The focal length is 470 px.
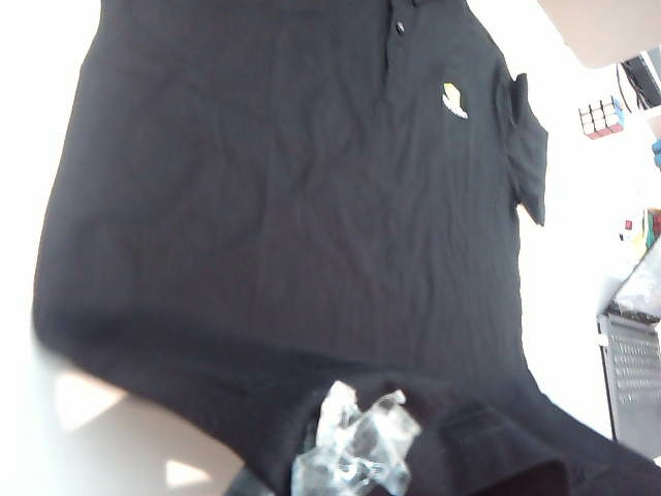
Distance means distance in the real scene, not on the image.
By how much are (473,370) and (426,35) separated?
13.91 inches

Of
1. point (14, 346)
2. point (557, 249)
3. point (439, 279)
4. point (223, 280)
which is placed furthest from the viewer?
point (557, 249)

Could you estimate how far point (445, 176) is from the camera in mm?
479

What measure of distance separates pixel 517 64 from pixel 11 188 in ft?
2.258

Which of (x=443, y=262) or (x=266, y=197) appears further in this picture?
(x=443, y=262)

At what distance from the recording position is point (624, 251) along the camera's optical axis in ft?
2.903

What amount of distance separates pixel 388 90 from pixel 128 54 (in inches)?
9.41

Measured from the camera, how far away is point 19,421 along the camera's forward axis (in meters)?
0.198

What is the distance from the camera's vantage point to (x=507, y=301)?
1.741ft

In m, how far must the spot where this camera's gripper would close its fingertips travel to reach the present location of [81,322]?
0.169

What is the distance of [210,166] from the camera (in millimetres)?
284

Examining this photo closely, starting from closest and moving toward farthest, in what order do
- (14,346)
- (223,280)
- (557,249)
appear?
(14,346) → (223,280) → (557,249)

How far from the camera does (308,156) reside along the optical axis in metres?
0.345

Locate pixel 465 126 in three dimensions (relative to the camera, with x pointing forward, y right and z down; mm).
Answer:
(533, 143, -139)

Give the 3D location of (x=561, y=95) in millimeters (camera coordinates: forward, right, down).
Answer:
(825, 388, -269)

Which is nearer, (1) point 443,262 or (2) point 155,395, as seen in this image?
(2) point 155,395

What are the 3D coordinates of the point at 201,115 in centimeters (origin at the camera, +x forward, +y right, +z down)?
(28.6, -8.4, -8.2)

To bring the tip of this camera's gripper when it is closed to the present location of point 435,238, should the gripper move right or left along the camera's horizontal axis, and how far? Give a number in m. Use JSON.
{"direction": "right", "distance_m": 0.101}

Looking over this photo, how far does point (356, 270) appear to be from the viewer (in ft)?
1.183

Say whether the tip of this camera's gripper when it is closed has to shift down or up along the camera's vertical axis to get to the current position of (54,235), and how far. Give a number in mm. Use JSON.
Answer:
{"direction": "up", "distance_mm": 45}

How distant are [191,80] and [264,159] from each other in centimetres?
6.5

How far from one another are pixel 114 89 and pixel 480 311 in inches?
15.06

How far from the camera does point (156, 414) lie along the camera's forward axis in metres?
0.239

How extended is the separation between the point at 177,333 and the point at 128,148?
10.2cm

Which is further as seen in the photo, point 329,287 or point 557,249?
point 557,249

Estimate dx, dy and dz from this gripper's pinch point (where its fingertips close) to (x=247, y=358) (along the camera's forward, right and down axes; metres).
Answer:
(0.180, -0.045, 0.026)

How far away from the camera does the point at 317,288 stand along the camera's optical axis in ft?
1.077
